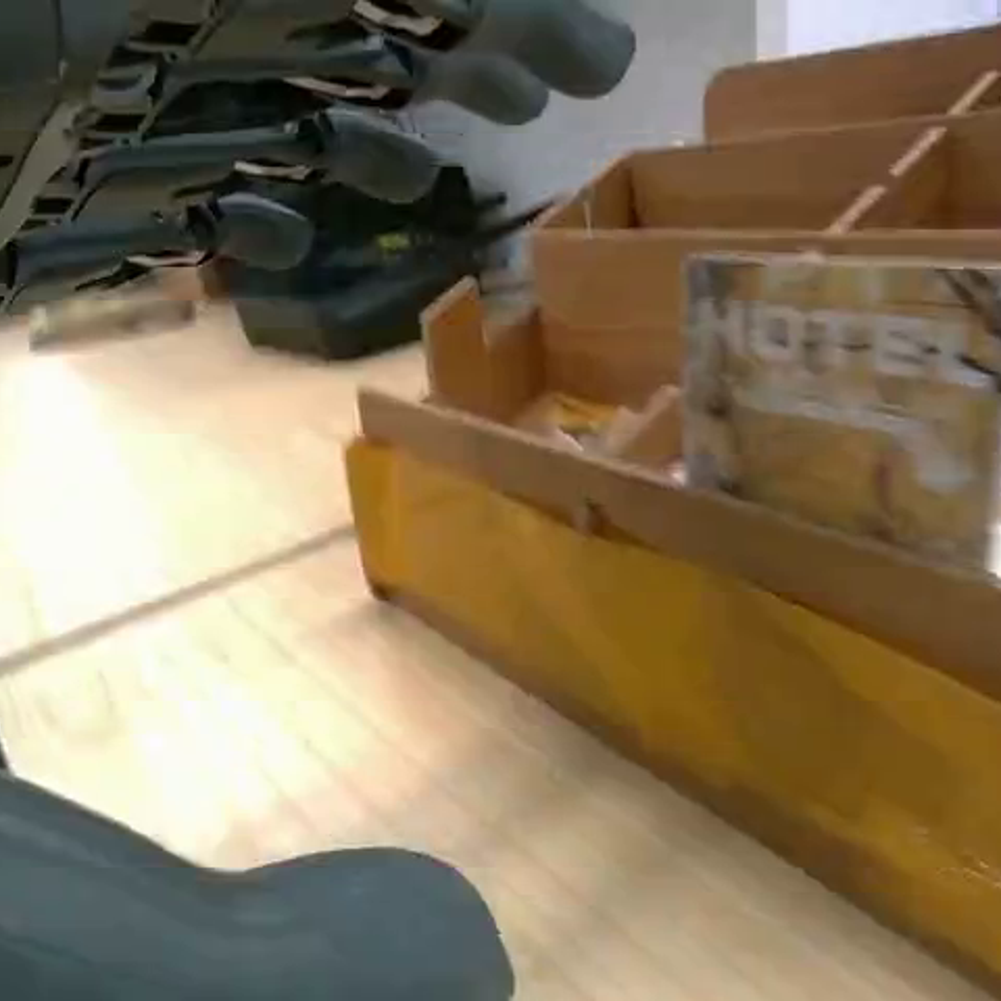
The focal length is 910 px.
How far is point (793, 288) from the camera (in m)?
0.141
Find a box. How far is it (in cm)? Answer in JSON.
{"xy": [697, 691], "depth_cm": 18.1}
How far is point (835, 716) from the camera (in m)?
0.154
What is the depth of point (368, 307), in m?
0.616
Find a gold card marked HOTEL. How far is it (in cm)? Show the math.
Position in the image: (853, 395)
Opposite edges: (843, 531), (862, 257)
Size in pixels = √((862 − 843)² + (531 − 257)²) = 275 px
True size ≈ 4.3 cm
Depth = focal length × true size / size in pixels = 910 × 4.3 / 275 = 14.2 cm
